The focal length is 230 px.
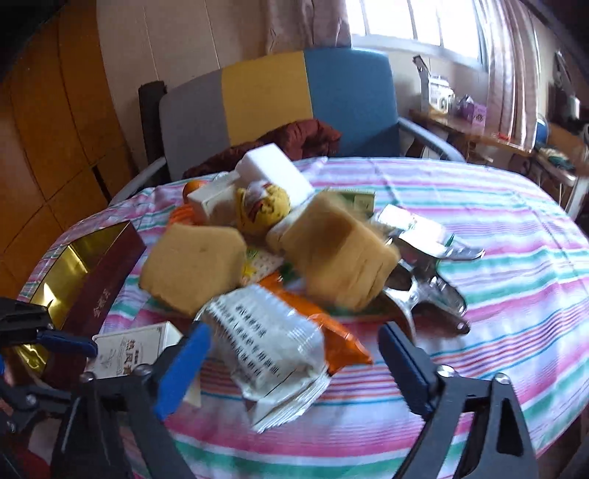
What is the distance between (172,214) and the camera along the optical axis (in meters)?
0.32

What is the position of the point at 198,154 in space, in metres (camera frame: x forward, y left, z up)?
(0.918, 0.448, 0.490)

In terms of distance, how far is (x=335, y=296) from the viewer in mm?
157

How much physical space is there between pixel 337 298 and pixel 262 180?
17.5cm

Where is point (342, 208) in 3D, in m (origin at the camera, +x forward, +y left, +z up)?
(0.160, -0.035, 0.036)

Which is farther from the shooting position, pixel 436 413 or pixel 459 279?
pixel 459 279

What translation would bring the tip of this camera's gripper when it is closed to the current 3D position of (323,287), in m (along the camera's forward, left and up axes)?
(0.023, -0.019, 0.016)

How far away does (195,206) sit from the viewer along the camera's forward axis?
0.28 metres

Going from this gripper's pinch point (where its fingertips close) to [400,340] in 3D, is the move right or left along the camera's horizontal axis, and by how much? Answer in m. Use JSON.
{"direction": "right", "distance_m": 0.045}

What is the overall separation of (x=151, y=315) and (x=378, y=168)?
43.3 cm

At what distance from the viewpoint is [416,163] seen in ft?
1.32

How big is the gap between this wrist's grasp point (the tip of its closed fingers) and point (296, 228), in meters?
0.07

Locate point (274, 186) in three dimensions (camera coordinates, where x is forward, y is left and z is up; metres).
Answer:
(0.249, 0.023, 0.082)

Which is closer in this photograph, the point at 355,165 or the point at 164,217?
the point at 164,217

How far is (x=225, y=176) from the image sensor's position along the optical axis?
31.6 centimetres

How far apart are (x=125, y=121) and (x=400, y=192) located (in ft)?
5.42

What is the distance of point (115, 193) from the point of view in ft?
3.38

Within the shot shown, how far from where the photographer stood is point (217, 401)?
0.14 metres

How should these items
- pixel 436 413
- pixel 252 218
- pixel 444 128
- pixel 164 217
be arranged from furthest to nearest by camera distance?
pixel 444 128 > pixel 164 217 > pixel 252 218 > pixel 436 413

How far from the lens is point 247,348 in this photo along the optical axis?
114mm

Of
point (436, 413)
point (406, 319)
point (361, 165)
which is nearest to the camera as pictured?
point (436, 413)

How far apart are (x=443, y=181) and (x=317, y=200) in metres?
0.33

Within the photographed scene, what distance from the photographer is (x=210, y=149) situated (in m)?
0.90

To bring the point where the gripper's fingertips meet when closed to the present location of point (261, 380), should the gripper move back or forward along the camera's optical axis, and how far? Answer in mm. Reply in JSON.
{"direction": "back", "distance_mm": 26}

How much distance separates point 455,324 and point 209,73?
3.907ft

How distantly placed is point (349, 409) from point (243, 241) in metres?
0.15

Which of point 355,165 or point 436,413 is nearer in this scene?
point 436,413
